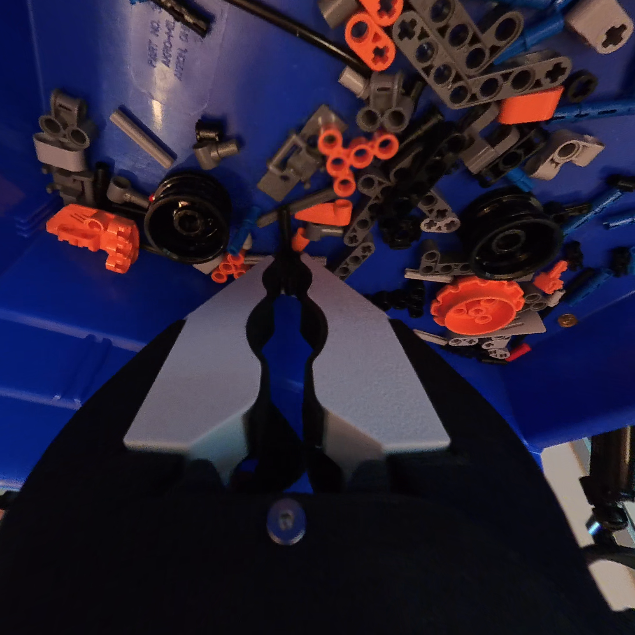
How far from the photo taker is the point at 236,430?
0.069 m

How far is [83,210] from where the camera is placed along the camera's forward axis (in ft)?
0.396

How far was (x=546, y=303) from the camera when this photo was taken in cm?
16.9

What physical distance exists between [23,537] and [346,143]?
0.412 ft

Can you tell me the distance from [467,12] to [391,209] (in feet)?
0.181

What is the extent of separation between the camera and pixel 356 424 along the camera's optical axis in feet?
0.228

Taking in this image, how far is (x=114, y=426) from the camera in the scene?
0.214 ft

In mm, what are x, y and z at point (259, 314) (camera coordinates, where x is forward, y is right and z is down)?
(98, -18, -2)

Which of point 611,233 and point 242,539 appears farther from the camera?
point 611,233

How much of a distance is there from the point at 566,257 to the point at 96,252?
20.7 cm

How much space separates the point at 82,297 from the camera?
0.415 ft

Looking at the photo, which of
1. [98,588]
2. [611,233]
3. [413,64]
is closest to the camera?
[98,588]

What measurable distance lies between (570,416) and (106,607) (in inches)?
8.40

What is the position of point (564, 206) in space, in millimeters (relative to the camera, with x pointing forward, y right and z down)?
(132, 93, -43)

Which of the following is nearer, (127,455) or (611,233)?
(127,455)

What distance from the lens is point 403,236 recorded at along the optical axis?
141 mm

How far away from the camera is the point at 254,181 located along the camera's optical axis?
0.404ft
